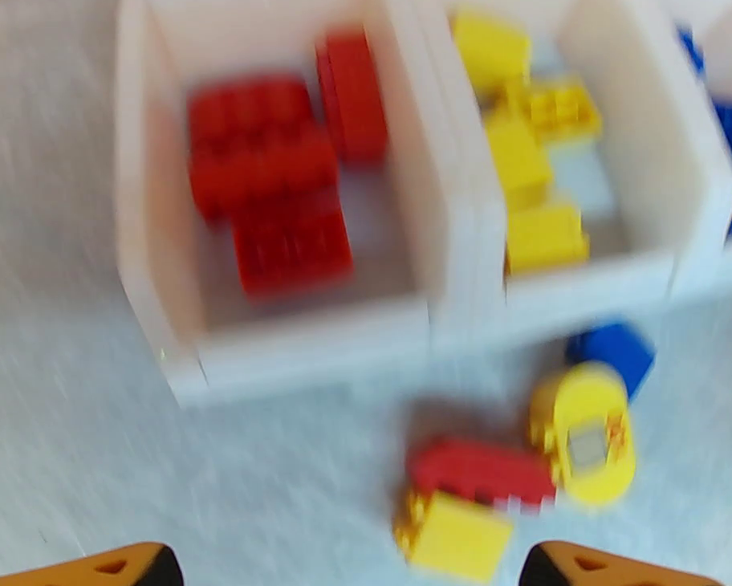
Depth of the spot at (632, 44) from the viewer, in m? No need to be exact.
Roughly 0.22 metres from the viewpoint.
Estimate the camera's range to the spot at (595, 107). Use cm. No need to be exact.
26 centimetres or so.
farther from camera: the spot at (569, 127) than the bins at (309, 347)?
yes
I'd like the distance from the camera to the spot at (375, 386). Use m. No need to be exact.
About 0.24 metres from the camera.
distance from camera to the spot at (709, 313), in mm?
Roughly 262 millimetres from the viewpoint.
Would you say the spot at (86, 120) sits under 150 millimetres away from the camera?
no
